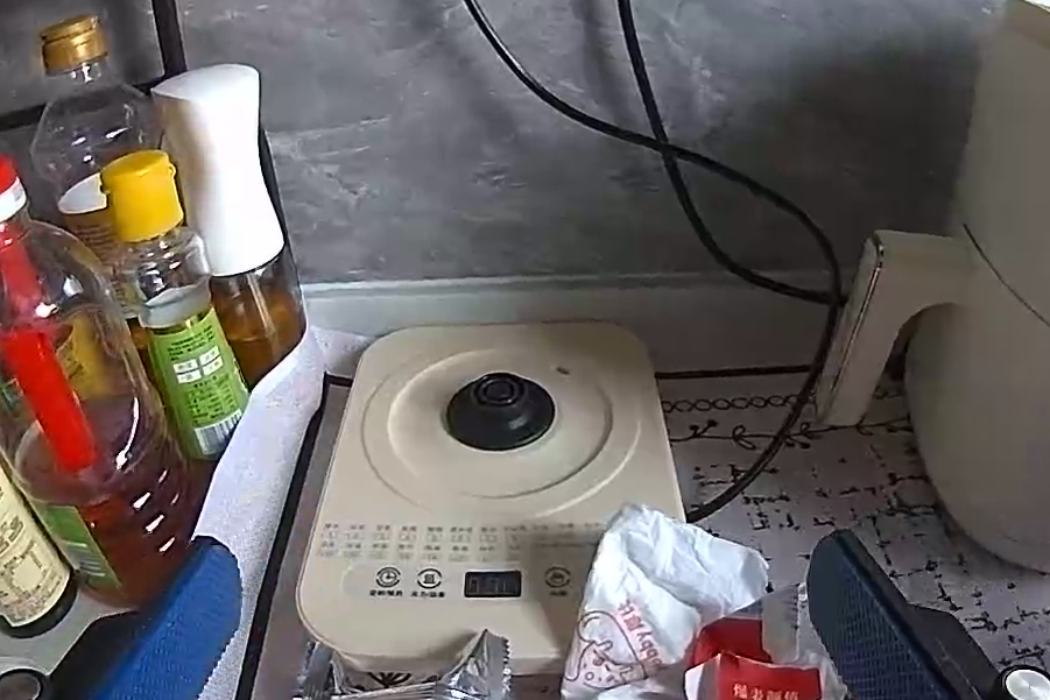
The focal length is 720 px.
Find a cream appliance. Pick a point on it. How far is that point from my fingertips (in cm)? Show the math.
Where the fingertips would meet: at (517, 528), depth ≈ 13.1 cm
Cream appliance: at (485, 449), depth ≈ 35.3 cm
Forward = object depth − fingertip depth = 35.3 − 13.1 = 22.2 cm
Right of the fingertips ≈ -1.7 cm
Down from the fingertips ≈ 1.9 cm
Straight-line distance = √(forward² + right² + down²) = √(22.2² + (-1.7)² + 1.9²) = 22.3 cm
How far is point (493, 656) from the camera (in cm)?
25.4
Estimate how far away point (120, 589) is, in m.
0.293
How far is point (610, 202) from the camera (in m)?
0.411
